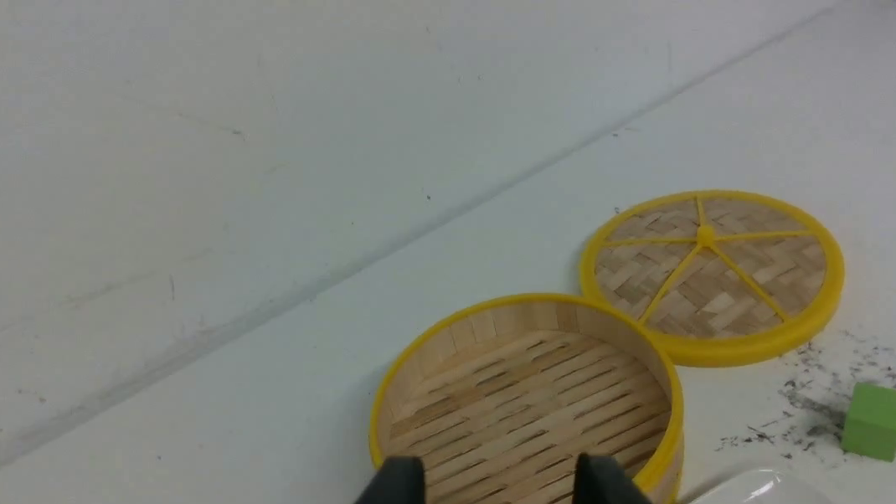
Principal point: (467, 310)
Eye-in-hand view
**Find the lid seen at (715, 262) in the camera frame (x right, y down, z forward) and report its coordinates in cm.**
(21.2, -4.1, 64.9)

